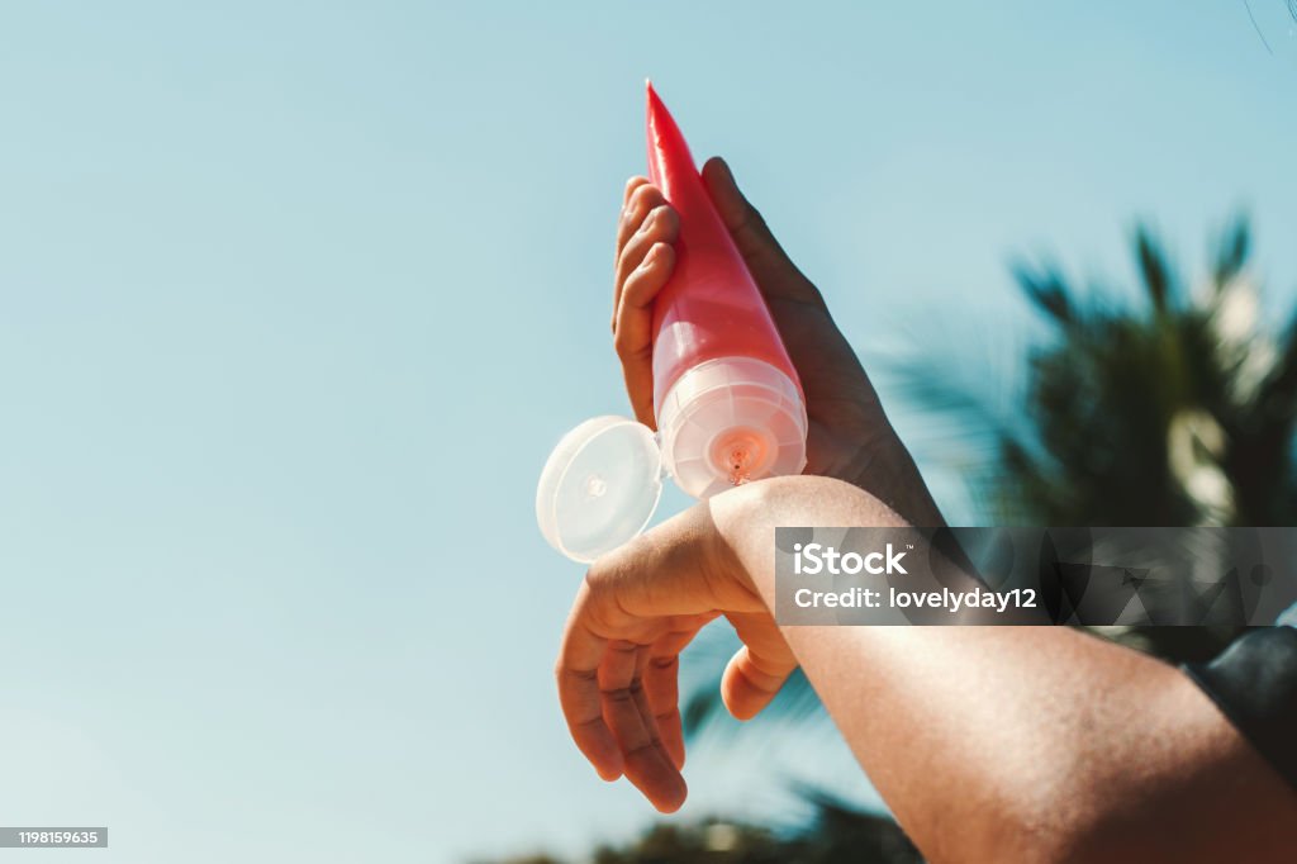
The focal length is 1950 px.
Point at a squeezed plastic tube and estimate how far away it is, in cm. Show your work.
Pixel: (692, 384)
Endpoints: (613, 547), (684, 139)
Size in the image = sqrt((684 - 613)^2 + (547 - 139)^2) = 414 px
Actual size ≈ 13.5 cm
Distance from the camera = focal length * actual size / size in the image = 1950 * 13.5 / 414 = 63.6 cm
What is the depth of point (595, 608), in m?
0.544
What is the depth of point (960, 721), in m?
0.413
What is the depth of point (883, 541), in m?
0.460
